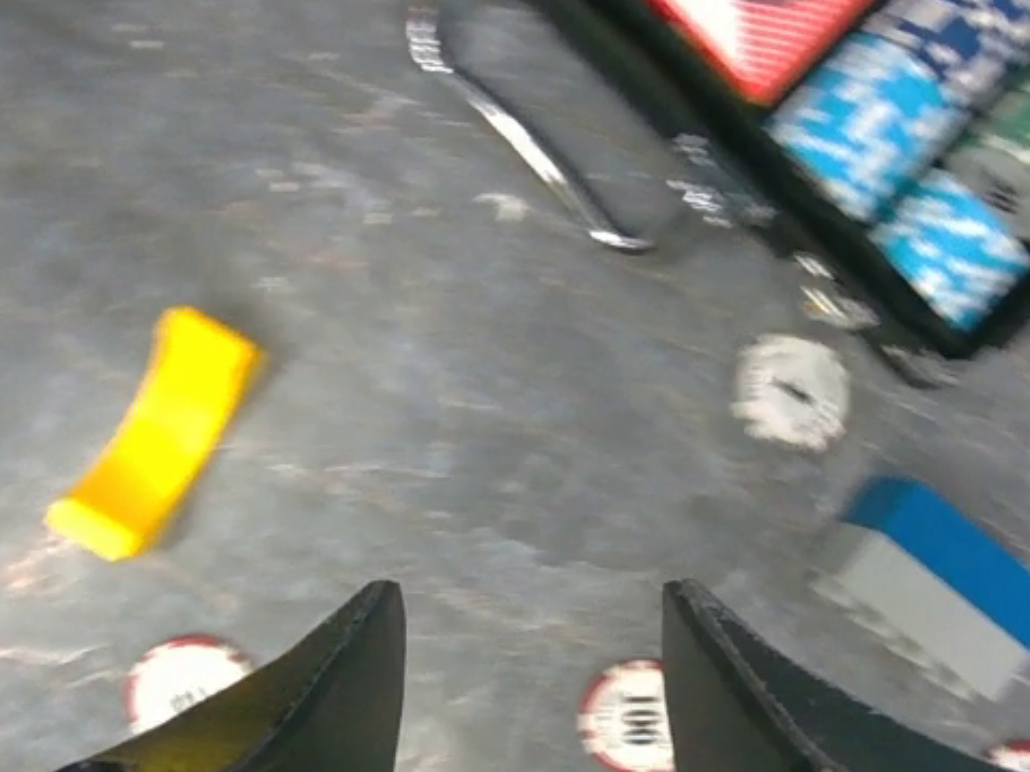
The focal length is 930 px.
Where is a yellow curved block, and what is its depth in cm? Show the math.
Position in the image: (112, 515)
Opposite edges: (90, 550), (222, 325)
Size in pixels = √((222 − 90)² + (550 − 325)²) = 261 px
Real size ≈ 7.8 cm
Depth = focal length × real size / size in pixels = 930 × 7.8 / 261 = 27.8 cm
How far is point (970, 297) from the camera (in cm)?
26.6
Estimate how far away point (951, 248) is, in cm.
26.2
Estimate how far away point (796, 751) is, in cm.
7.9
